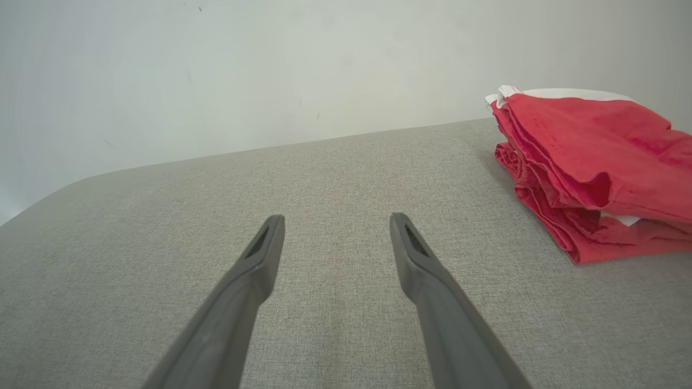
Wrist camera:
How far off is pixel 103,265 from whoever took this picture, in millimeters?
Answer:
262 mm.
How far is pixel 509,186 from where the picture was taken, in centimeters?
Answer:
25.6 cm.
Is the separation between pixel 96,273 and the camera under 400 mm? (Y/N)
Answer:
Y.
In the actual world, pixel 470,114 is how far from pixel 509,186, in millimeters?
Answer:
391 mm.
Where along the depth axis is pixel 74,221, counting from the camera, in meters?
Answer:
0.349 m.
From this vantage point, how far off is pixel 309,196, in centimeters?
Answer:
29.1 cm.
